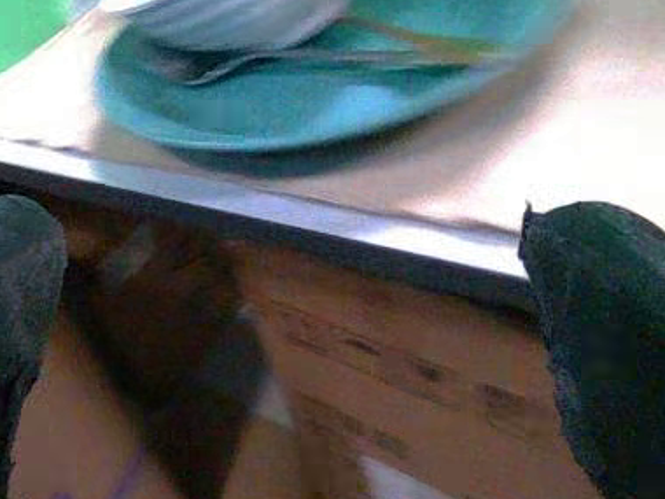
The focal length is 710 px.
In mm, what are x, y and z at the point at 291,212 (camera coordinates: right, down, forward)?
(-17, -15, 284)

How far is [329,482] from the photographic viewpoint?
0.839m

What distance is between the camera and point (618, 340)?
0.269 ft

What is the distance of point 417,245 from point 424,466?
445 mm

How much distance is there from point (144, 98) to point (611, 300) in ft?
1.020

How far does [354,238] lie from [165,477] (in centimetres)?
65.9

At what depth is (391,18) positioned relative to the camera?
350 millimetres

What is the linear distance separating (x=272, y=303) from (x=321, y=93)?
30.6cm

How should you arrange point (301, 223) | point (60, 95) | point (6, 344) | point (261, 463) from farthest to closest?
point (261, 463), point (60, 95), point (301, 223), point (6, 344)

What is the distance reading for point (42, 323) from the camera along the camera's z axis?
3.47 inches

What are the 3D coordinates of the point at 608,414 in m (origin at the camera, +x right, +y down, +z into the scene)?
(0.030, 0.018, 0.085)

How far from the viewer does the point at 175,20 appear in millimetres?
304

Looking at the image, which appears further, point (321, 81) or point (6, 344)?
point (321, 81)

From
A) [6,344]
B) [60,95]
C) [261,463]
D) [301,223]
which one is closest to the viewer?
[6,344]

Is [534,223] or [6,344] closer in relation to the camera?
[6,344]

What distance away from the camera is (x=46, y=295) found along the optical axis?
90 mm

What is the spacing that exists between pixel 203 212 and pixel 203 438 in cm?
71.7

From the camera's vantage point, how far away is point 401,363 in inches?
21.75

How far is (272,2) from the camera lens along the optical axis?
0.308 metres

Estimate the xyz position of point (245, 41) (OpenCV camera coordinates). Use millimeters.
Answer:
(-40, -98, 325)

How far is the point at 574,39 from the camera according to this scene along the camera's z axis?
0.334 metres

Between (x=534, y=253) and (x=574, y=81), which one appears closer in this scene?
(x=534, y=253)

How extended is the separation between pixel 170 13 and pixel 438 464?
1.541ft
